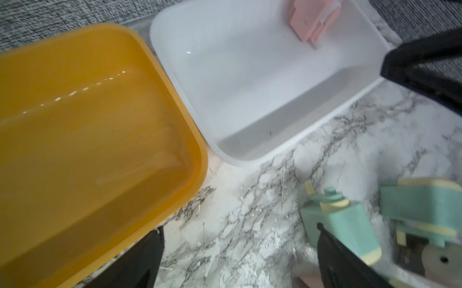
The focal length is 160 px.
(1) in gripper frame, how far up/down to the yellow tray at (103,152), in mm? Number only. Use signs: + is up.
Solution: -23
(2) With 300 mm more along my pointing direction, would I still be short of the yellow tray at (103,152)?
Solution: No
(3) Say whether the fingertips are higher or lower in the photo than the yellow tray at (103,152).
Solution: Lower
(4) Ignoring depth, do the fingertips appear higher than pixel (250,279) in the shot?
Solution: Yes
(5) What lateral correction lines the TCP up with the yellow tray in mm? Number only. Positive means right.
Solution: -190
